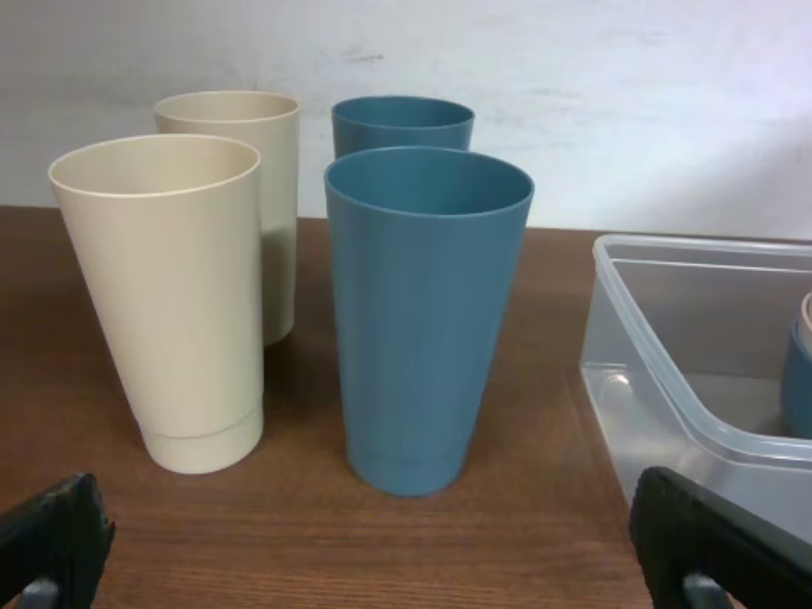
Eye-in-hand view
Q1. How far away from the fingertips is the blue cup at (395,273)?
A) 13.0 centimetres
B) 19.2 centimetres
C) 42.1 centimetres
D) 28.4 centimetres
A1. A

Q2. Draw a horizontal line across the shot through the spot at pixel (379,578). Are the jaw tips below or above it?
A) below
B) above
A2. B

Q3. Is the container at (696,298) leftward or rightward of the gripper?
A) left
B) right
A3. B

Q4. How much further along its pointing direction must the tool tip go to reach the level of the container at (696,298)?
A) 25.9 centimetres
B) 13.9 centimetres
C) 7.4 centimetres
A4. A

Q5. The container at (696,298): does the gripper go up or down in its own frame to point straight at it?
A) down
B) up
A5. A

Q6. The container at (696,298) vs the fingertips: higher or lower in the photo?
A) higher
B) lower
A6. A

